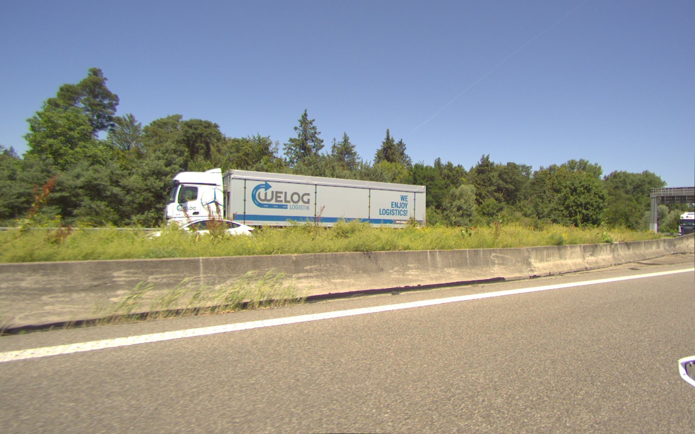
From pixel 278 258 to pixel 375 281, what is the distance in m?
2.14

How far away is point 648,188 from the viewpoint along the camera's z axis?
66.6 m

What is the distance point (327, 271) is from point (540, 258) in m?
7.33

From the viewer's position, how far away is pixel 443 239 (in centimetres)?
923

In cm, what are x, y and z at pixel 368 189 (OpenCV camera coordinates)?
(118, -189, 2323)

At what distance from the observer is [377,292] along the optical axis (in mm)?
6980

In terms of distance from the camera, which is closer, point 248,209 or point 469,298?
point 469,298

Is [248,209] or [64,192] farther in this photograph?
[64,192]

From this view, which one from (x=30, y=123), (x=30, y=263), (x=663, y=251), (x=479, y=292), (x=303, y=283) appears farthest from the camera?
(x=30, y=123)

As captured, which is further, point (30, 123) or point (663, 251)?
point (30, 123)

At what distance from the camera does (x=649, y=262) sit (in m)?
13.4

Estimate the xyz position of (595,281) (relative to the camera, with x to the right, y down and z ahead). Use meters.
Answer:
(6.15, 1.48, 8.92)

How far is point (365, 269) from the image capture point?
24.5 ft

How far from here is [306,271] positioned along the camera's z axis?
22.1ft

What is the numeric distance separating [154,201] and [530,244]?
34.5 m

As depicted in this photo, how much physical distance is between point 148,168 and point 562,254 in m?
35.8

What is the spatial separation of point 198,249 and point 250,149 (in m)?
54.8

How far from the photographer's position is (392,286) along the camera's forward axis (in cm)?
750

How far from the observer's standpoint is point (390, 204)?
24134 millimetres

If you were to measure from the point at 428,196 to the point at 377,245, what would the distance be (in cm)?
1873

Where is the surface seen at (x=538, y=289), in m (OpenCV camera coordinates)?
(3.95, 1.42, 7.46)

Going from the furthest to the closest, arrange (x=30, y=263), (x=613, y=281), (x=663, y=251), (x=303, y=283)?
(x=663, y=251)
(x=613, y=281)
(x=303, y=283)
(x=30, y=263)

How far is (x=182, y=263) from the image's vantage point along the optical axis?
565 cm
